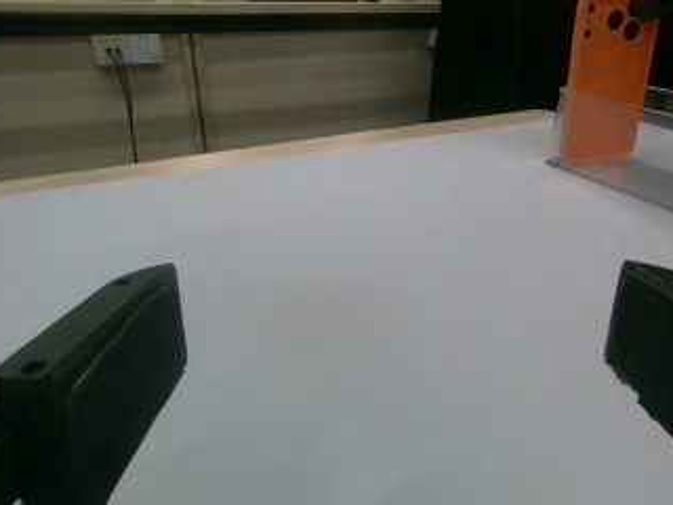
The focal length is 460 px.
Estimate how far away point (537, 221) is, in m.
0.351
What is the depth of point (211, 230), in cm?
32.2
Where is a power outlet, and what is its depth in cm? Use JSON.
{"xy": [139, 47], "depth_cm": 126.5}
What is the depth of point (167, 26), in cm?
109.1
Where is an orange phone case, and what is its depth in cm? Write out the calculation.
Pixel: (613, 41)
Edge pixels: (568, 77), (645, 87)
Span in the image = √((645 − 568)² + (87 − 77)²) = 78 px
Actual span ≈ 7.5 cm
Depth = focal length × actual span / span in the image = 460 × 7.5 / 78 = 44.2 cm
